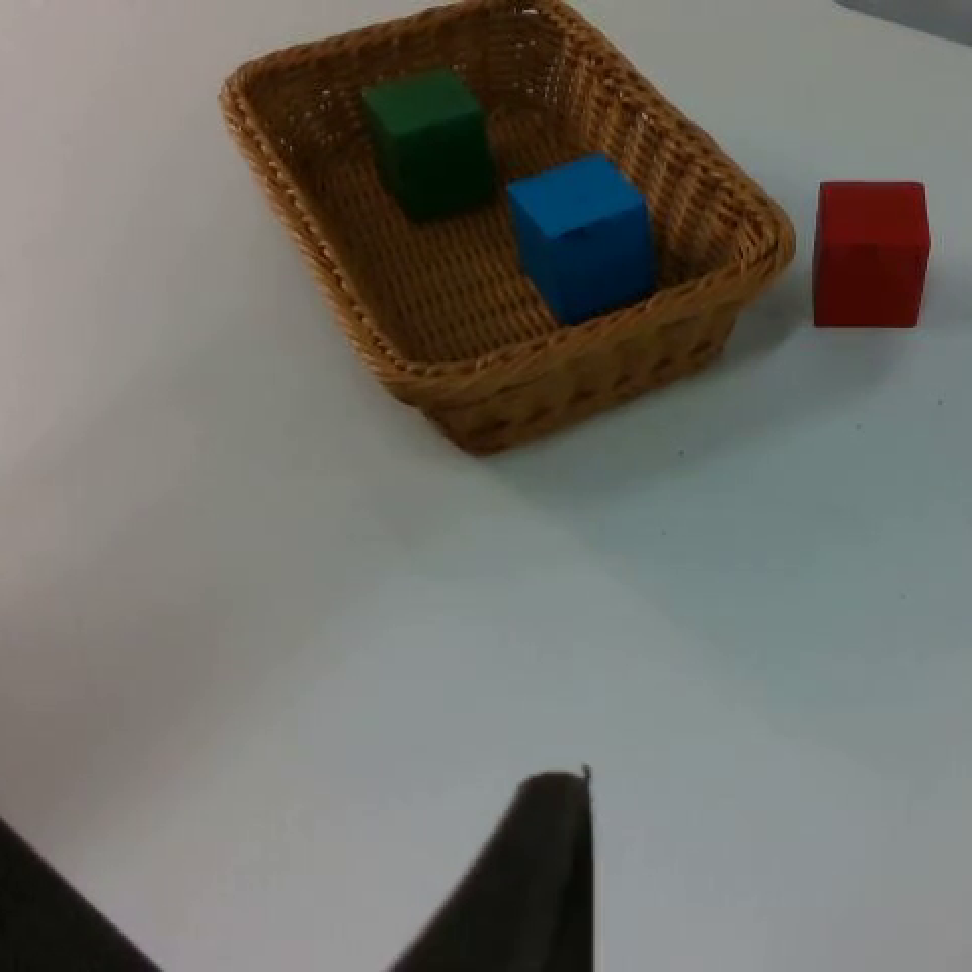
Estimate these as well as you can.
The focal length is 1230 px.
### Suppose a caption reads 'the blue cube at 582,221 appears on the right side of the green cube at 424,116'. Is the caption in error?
no

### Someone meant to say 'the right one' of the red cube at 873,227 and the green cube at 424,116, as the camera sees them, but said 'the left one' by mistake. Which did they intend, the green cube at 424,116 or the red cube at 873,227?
the red cube

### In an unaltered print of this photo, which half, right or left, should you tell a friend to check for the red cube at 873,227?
right

